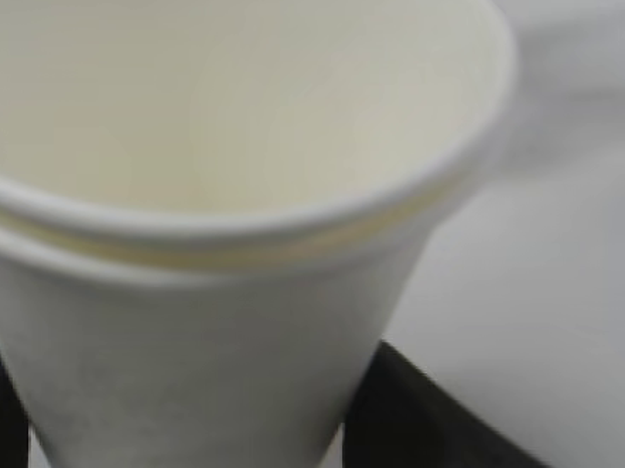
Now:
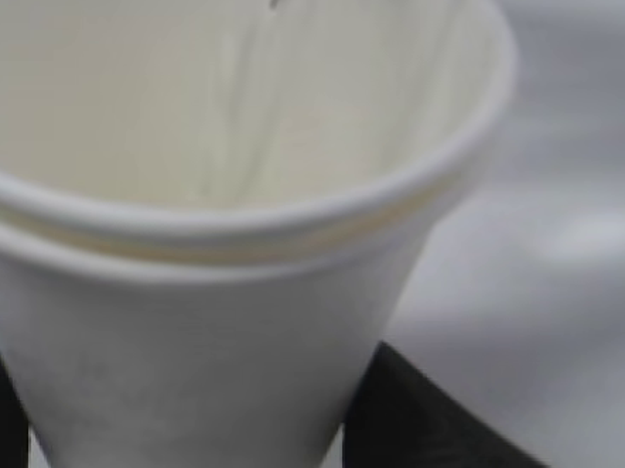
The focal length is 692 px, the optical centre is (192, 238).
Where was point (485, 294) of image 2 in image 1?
[507, 272]
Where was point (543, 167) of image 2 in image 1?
[533, 163]
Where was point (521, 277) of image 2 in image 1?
[535, 254]
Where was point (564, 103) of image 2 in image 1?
[540, 111]
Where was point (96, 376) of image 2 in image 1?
moved
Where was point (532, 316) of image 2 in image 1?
[553, 283]
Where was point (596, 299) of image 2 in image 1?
[605, 261]
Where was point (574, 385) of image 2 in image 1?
[604, 332]
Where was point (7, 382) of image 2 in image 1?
on the gripper
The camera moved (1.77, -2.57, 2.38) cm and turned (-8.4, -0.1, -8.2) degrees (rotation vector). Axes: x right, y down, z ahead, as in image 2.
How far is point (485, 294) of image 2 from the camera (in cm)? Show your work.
Same point in image 1: (507, 272)
Lens distortion: small
Corrected for the turn = (507, 272) rotated by (8.4, 0.1, 8.2) degrees = (507, 215)
Parallax in y = 215 - 294 = -79 px
Pixels from centre = 215 - 238 = -23 px
Depth = (focal length * move down - pixels from centre * move ahead) / parallax = (692 * (-2.57) - (-23) * 2.38) / (-79) = (-1778.44 - (-54.74)) / (-79) = -1723.7 / (-79) = 21.8 cm
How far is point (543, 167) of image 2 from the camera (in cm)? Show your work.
Same point in image 1: (533, 163)
Lens distortion: small
Corrected for the turn = (533, 163) rotated by (8.4, 0.1, 8.2) degrees = (557, 110)
Parallax in y = 110 - 167 = -57 px
Pixels from centre = 110 - 238 = -128 px
Depth = (focal length * move down - pixels from centre * move ahead) / parallax = (692 * (-2.57) - (-128) * 2.38) / (-57) = (-1778.44 - (-304.64)) / (-57) = -1473.8 / (-57) = 25.9 cm
